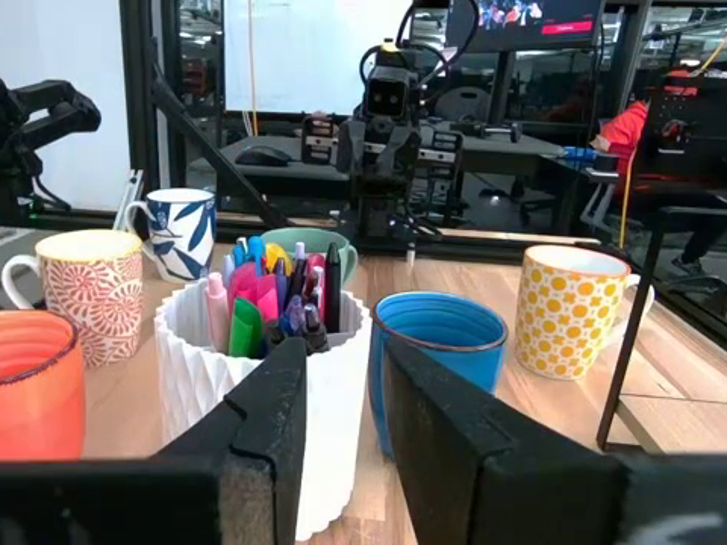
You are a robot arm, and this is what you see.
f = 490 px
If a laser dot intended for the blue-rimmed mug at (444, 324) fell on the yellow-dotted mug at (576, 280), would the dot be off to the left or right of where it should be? right
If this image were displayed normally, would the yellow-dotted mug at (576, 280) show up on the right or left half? right
